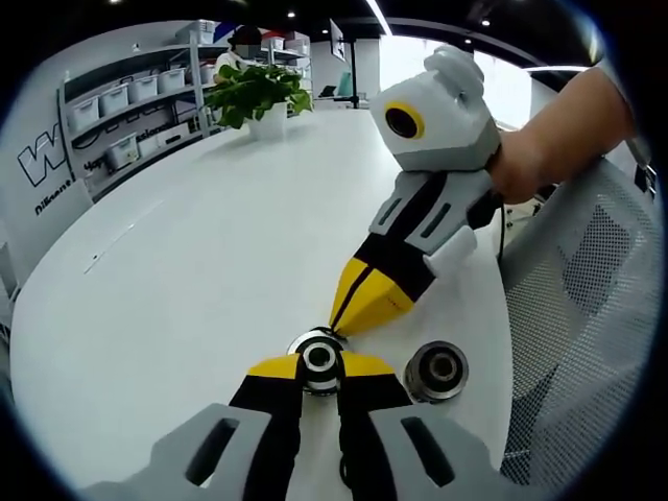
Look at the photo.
- the spot at (x=429, y=140) distance from viewpoint (cm): 11.1
- depth at the spot at (x=262, y=98) (cm): 53.5
- the spot at (x=219, y=192) observed depth (cm): 35.1
- the spot at (x=189, y=92) to the spot at (x=262, y=98) dist (cm): 202.2
- measured depth of the spot at (x=356, y=297) (cm): 12.7
- the spot at (x=429, y=140) ↔ the spot at (x=244, y=186) distance (cm): 33.4
